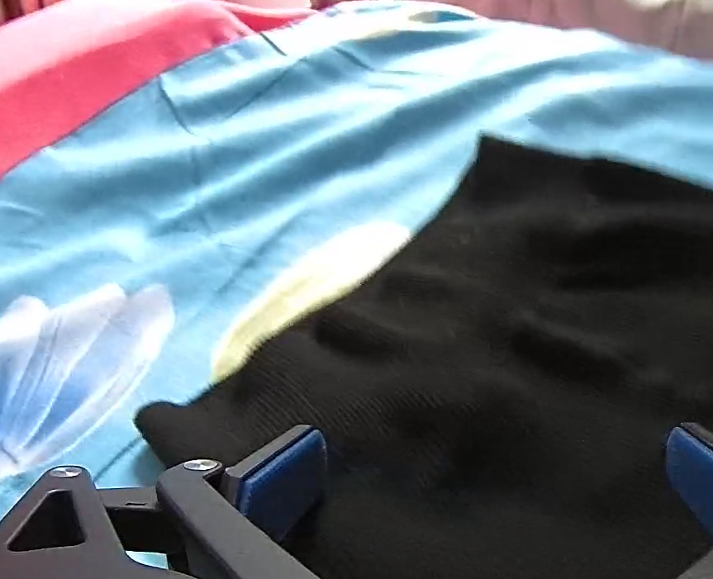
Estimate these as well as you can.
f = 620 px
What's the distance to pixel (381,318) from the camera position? 8.8 in.
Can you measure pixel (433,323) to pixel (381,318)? 0.7 in.
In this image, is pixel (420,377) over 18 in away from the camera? No.
